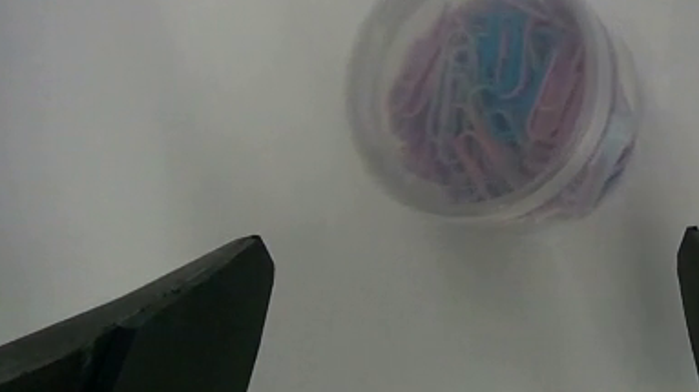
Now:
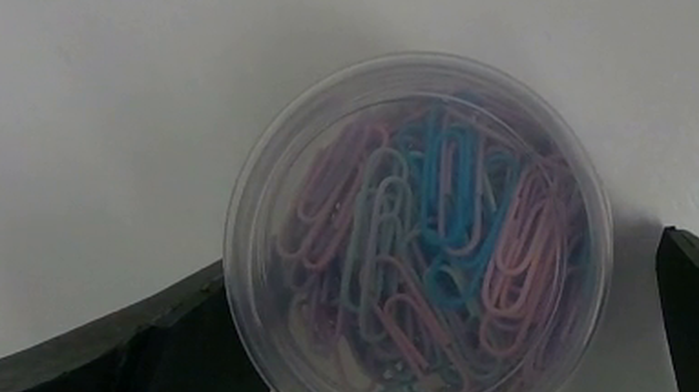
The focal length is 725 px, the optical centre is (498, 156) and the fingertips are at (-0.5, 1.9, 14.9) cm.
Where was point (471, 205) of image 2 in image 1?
[519, 64]
